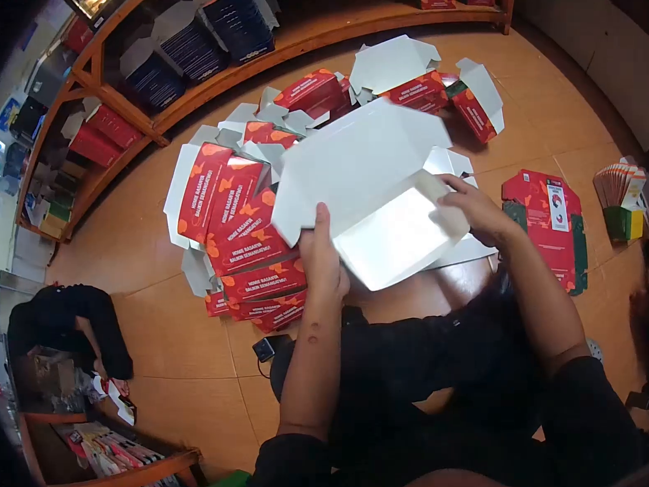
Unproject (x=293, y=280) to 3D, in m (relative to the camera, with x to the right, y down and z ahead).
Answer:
(-0.056, 0.066, 0.453)

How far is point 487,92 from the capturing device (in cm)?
56.2

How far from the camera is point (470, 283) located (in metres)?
0.551

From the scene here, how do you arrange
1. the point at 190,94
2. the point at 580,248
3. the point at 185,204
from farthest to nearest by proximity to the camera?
the point at 190,94 → the point at 580,248 → the point at 185,204

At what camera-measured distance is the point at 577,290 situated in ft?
1.415

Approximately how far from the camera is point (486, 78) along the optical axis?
0.545 metres

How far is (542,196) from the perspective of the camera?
1.748 ft

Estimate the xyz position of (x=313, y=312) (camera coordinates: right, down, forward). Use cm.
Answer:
(-1.5, 9.3, 33.5)

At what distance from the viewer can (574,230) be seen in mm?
472

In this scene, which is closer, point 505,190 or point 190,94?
point 505,190

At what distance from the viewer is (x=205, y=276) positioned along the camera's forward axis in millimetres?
689

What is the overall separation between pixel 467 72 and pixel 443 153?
279 millimetres

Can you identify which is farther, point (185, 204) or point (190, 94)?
point (190, 94)

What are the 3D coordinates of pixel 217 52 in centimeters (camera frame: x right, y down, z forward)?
(-55.4, -92.6, 90.2)

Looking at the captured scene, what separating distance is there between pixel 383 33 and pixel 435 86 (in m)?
0.618

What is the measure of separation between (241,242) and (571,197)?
2.996 feet

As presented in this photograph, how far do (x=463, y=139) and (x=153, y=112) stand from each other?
1498mm

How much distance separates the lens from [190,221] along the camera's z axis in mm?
404

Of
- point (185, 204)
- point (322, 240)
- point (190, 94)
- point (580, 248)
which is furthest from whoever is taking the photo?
point (190, 94)

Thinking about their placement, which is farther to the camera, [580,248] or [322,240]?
[580,248]

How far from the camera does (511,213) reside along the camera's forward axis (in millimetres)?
553

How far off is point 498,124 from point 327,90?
55.4 centimetres

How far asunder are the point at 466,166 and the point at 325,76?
0.469 meters
